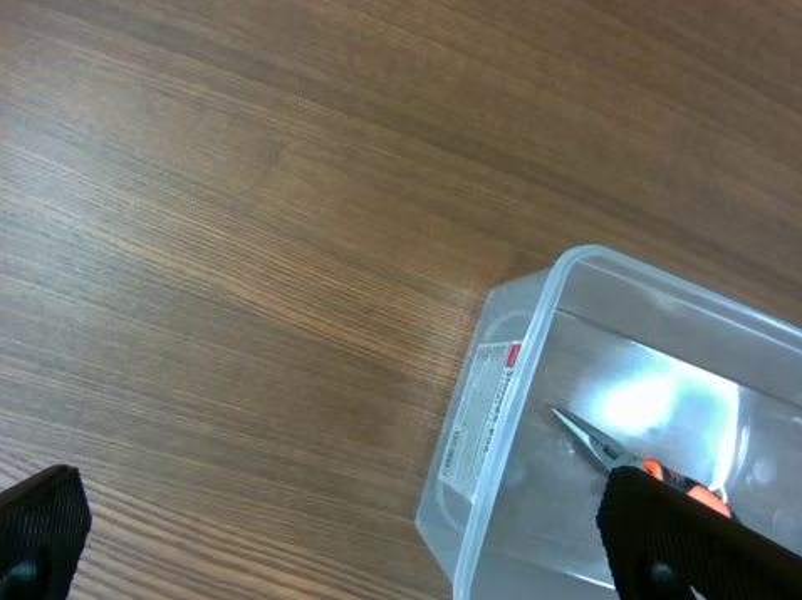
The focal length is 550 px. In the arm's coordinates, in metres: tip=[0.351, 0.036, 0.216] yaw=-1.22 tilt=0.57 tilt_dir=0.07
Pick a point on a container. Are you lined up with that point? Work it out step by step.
Container: at (734, 398)
Going straight down, the gripper lands at: (276, 389)
Error right in the picture ≈ 0.318 m
Error up in the picture ≈ -0.007 m
Picture right, in the arm's axes = (cos(yaw), sin(yaw)) = (cos(-1.22), sin(-1.22)) = (0.344, -0.939)
Picture up, in the arm's axes = (-sin(yaw), cos(yaw)) = (0.939, 0.344)
Move = error right × picture right + error up × picture up = 0.318 × (0.344, -0.939) + (-0.007) × (0.939, 0.344) = (0.103, -0.301) m
New position = tip + move = (0.351, 0.036) + (0.103, -0.301) = (0.454, -0.265) m
Distance to move = √(0.103² + (-0.301)²) = 0.318 m
Lined up (within 0.02 m)? 0.318 ≥ 0.02, so no
